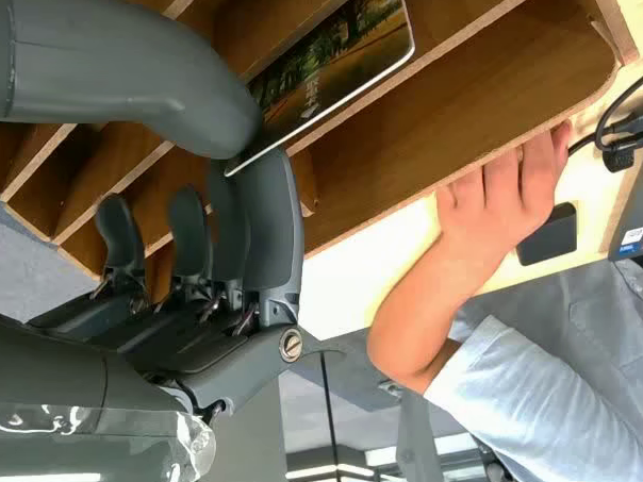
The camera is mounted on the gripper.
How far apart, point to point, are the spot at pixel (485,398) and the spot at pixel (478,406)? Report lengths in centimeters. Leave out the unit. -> 1.1
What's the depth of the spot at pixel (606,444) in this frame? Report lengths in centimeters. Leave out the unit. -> 44.7
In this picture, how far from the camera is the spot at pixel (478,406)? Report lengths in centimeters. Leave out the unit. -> 46.9
